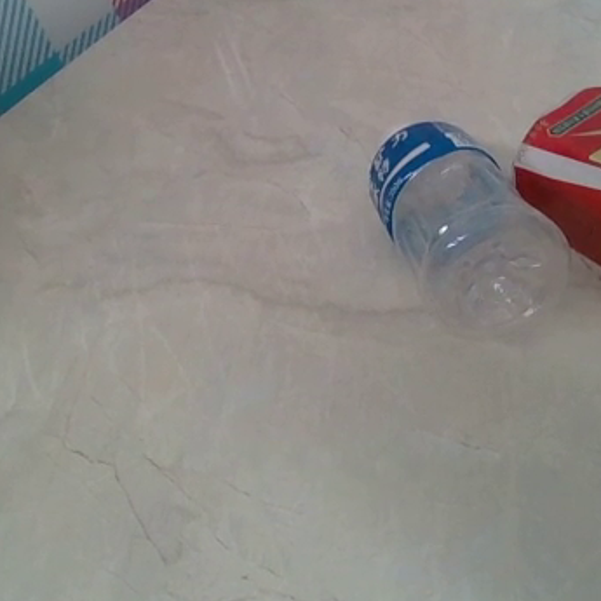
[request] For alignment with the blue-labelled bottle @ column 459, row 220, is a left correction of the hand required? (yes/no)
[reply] no
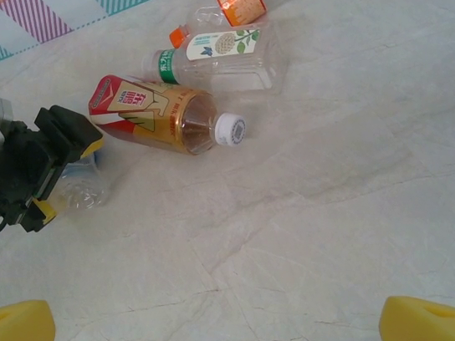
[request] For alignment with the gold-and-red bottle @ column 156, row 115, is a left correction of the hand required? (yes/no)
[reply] yes
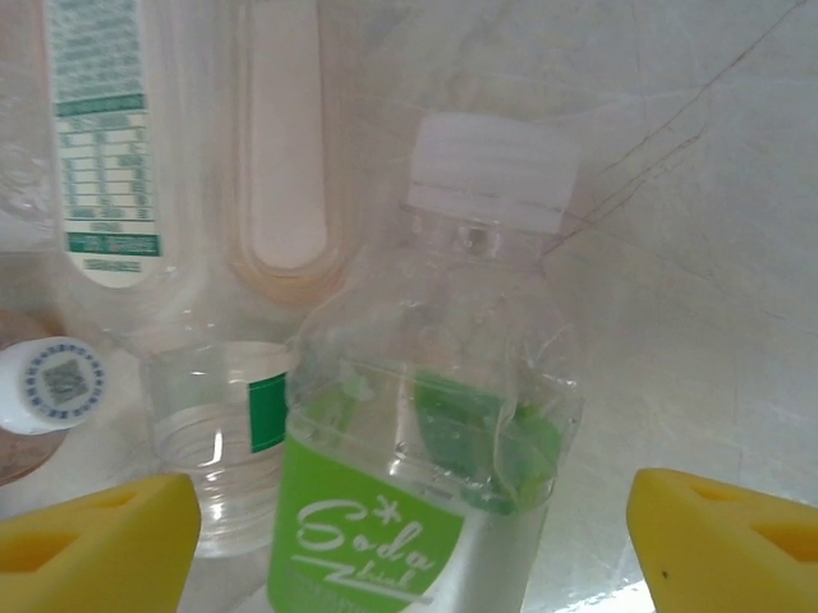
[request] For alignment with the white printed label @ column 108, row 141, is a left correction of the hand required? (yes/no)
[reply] yes
